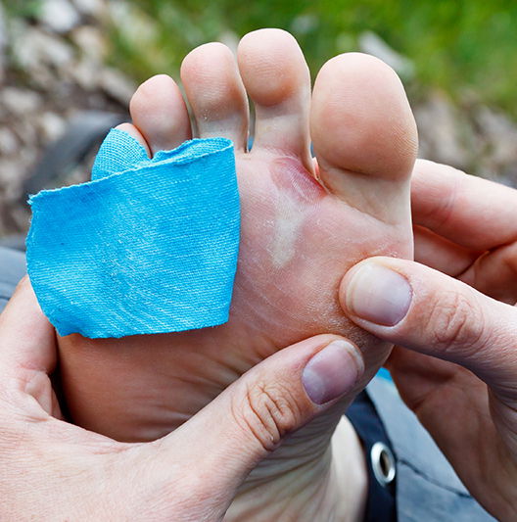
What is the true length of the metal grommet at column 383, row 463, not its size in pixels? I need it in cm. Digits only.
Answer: 1.4
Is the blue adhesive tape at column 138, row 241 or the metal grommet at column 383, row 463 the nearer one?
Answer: blue adhesive tape
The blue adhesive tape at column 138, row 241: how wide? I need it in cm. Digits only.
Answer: 5.8
